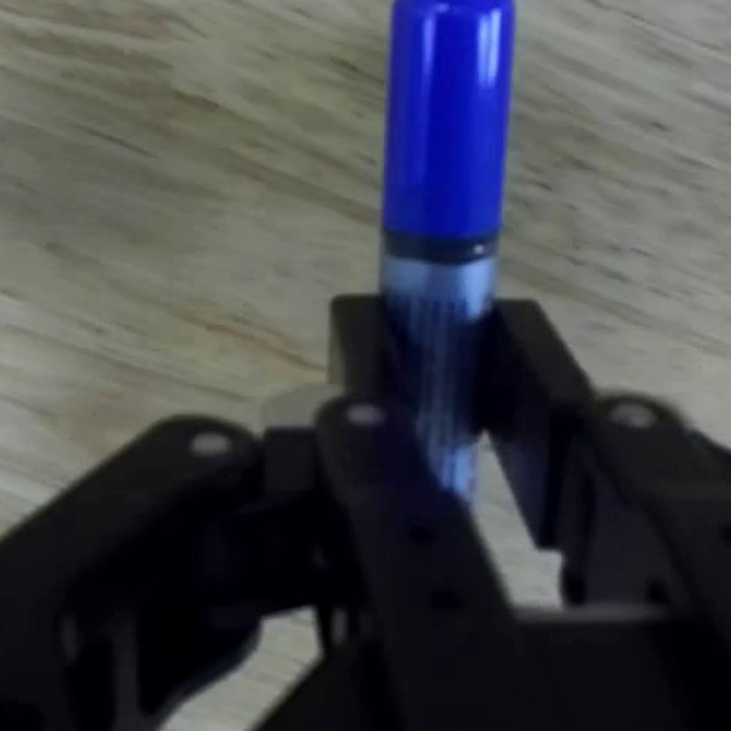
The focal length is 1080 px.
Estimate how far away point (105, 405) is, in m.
0.242
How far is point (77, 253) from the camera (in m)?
0.231
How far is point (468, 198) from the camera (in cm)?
15.9
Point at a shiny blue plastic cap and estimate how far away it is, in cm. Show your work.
Position in the image: (449, 67)
Edges: (387, 103), (508, 109)
Size in pixels = sqrt((508 - 387)^2 + (109 - 103)^2) = 121 px
Actual size ≈ 1.8 cm
Depth = focal length * actual size / size in pixels = 1080 * 1.8 / 121 = 16.1 cm
